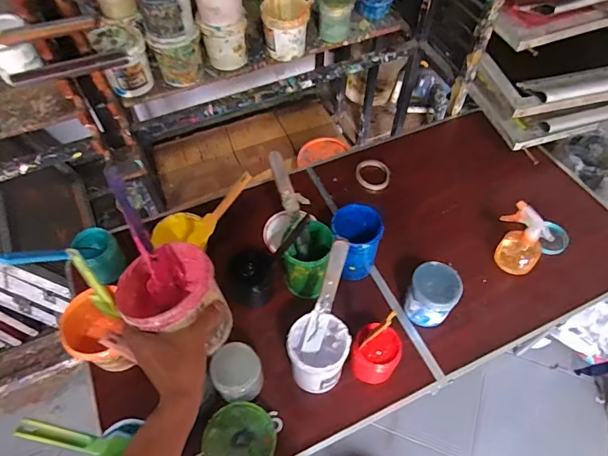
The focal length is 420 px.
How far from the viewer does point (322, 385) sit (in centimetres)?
73.7

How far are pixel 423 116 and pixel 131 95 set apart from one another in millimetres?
1301

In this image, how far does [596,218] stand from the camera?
3.219ft

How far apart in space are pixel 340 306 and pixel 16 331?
1113 millimetres

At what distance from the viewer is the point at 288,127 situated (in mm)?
1924

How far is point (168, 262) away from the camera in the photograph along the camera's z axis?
1.944ft

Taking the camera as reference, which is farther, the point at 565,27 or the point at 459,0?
the point at 459,0

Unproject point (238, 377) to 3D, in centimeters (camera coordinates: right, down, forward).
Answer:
(-11.0, 25.1, 70.9)

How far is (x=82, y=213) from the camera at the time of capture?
65.75 inches

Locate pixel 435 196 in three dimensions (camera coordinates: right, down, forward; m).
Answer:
(0.327, -0.079, 1.045)

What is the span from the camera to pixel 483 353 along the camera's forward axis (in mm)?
822

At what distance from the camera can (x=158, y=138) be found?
6.078 feet

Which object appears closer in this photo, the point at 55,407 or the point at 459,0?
the point at 459,0

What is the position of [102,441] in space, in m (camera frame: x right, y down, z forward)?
(-0.301, 0.319, 0.630)

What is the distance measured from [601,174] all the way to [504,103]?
2.684ft

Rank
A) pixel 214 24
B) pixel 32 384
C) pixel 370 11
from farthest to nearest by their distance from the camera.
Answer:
pixel 32 384, pixel 370 11, pixel 214 24

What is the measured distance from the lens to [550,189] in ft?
3.33

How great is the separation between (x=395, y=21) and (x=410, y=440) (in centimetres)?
130.0

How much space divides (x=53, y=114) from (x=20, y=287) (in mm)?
501

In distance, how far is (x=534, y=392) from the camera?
4.993ft

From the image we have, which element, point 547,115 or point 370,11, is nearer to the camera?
point 547,115

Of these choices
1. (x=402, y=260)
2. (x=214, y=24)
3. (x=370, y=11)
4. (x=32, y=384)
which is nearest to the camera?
(x=402, y=260)

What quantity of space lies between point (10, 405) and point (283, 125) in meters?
1.46
